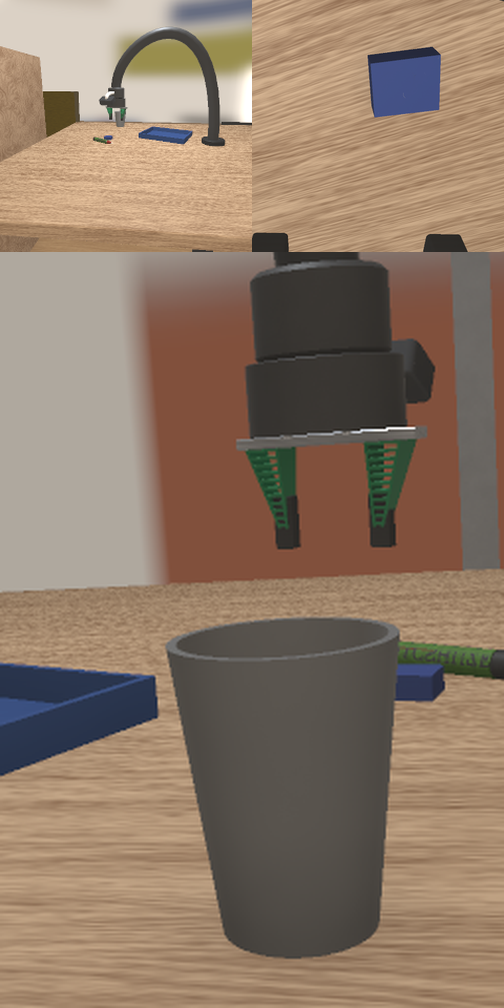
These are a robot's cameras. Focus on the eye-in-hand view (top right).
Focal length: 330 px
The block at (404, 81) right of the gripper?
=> yes
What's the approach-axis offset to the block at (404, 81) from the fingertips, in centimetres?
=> Approx. 7.1cm.
